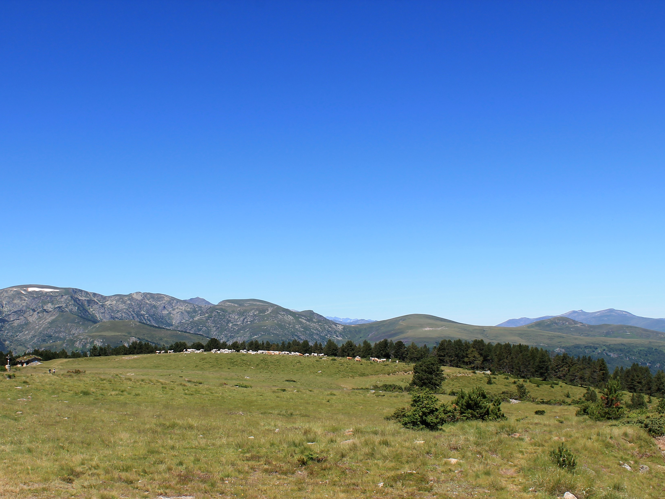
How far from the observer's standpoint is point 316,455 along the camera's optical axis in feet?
65.6

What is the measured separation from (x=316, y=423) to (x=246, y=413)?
31.1 ft

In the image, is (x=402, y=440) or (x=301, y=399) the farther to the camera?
(x=301, y=399)

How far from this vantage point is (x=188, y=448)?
21.1 metres

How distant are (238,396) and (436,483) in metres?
30.9

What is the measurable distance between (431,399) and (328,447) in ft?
33.4

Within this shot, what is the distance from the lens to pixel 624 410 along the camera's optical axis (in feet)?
121

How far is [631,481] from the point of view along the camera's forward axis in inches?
730

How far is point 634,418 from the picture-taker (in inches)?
1080

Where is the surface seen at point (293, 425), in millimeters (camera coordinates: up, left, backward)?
(-10438, 2347, -27812)

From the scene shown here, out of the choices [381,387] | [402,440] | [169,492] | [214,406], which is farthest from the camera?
[381,387]

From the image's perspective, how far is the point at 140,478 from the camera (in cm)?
1628

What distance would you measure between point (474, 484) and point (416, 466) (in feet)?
7.86

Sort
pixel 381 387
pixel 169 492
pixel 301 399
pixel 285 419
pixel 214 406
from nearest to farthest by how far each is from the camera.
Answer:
pixel 169 492, pixel 285 419, pixel 214 406, pixel 301 399, pixel 381 387

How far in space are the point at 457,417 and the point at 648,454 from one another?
10.9 meters

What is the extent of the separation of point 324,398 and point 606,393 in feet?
86.5

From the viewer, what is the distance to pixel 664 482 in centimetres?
1904

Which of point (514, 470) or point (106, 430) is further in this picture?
point (106, 430)

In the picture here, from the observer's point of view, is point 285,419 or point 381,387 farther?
point 381,387

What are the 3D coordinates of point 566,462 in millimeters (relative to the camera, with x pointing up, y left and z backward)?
(-8114, -8824, -18635)

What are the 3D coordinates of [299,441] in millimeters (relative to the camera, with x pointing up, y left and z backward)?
(-9120, 1598, -22352)

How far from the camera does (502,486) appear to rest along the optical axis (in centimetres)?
1675

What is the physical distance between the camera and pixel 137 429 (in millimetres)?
24995
